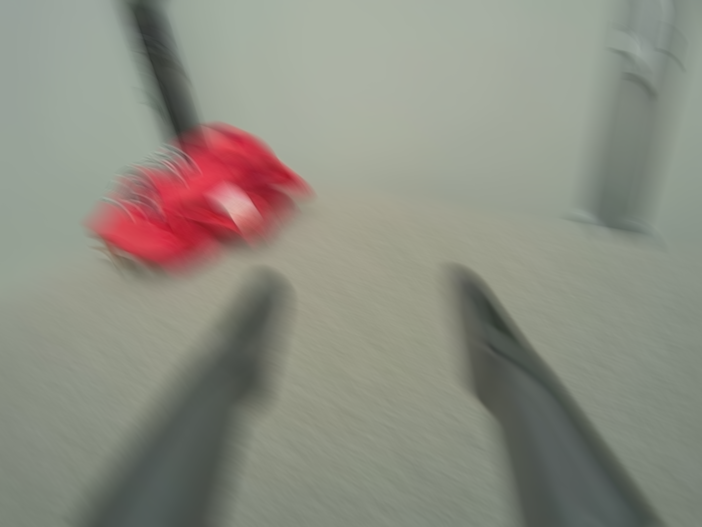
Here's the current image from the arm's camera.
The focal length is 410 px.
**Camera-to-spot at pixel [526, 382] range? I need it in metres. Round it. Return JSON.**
{"answer_m": 0.07}

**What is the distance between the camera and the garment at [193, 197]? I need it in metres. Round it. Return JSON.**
{"answer_m": 0.43}

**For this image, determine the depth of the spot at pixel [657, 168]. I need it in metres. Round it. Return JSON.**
{"answer_m": 0.55}

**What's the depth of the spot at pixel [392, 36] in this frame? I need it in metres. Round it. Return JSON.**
{"answer_m": 0.68}

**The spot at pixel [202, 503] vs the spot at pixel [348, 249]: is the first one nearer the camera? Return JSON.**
{"answer": true}

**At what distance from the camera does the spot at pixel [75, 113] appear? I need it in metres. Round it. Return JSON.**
{"answer_m": 0.74}

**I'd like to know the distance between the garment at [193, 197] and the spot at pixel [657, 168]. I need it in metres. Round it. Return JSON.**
{"answer_m": 0.60}

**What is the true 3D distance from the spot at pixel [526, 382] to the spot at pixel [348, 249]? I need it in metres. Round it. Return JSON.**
{"answer_m": 0.30}

